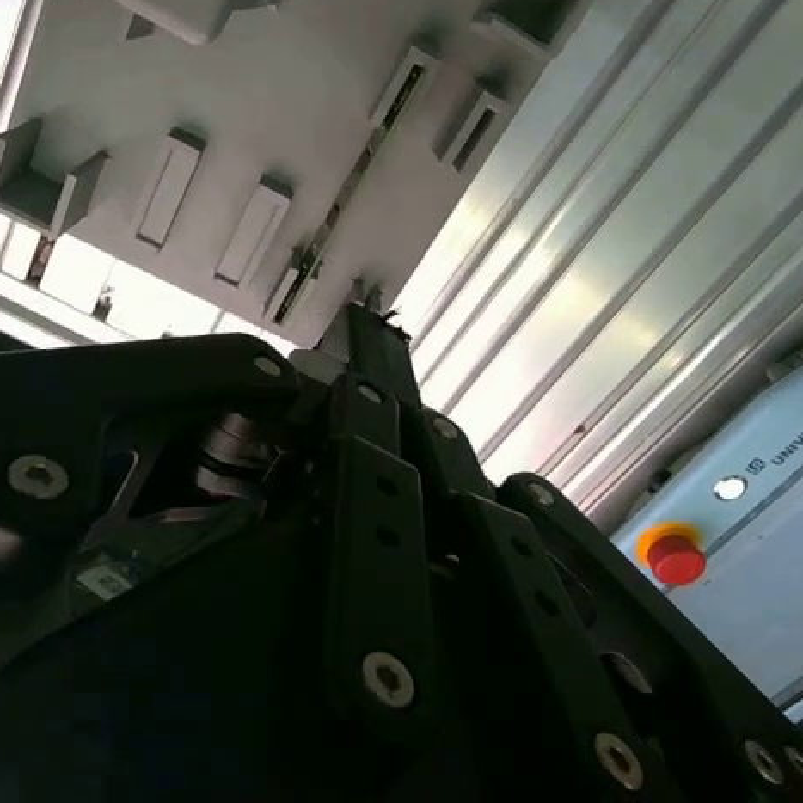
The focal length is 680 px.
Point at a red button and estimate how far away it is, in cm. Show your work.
Location: (678, 563)
Endpoints: (655, 541), (694, 580)
Size in pixels = √((694 − 655)² + (580 − 541)²) = 55 px
Actual size ≈ 2.9 cm
Depth = focal length × actual size ÷ size in pixels = 680 × 2.9 ÷ 55 = 35.9 cm
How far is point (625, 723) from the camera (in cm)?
7.1
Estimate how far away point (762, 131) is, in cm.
31.2
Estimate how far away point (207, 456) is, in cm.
10.8
